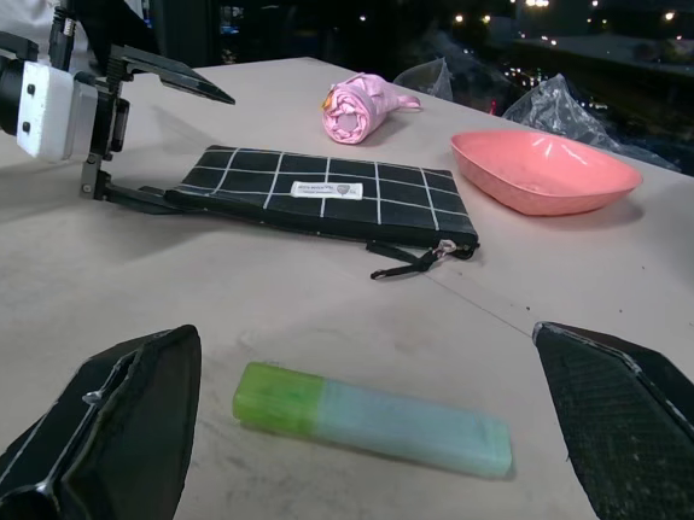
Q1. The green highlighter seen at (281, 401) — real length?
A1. ~11 cm

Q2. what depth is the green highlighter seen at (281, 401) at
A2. ~19 cm

